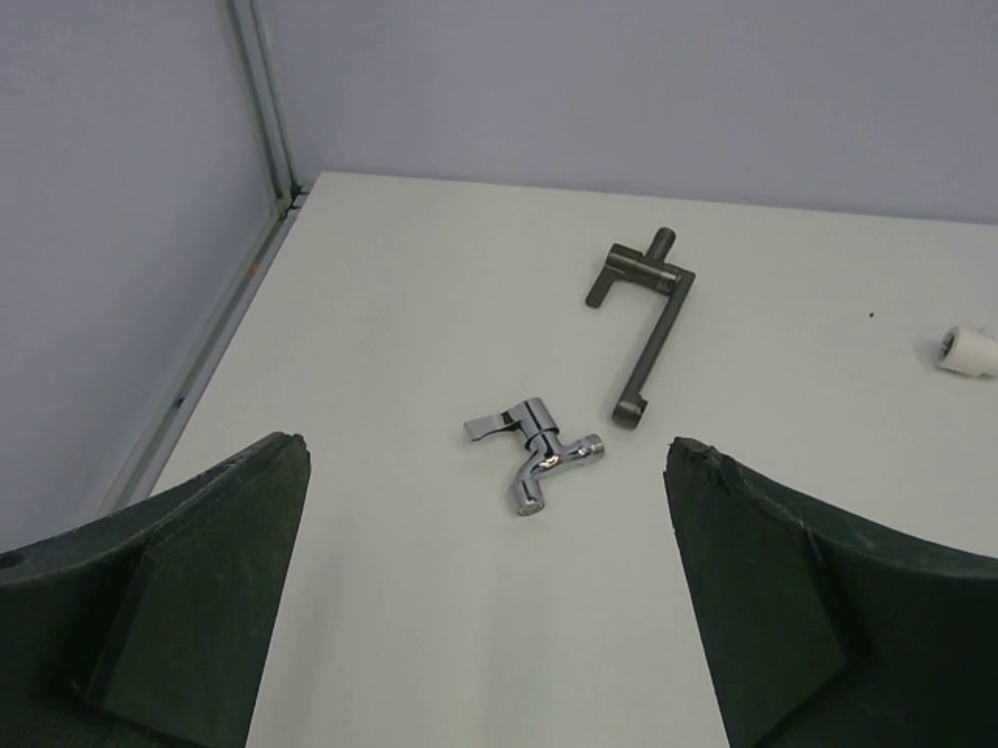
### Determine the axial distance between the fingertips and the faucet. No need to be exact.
The faucet: 0.15 m.

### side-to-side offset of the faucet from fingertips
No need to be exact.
Best guess: 0.04 m to the right.

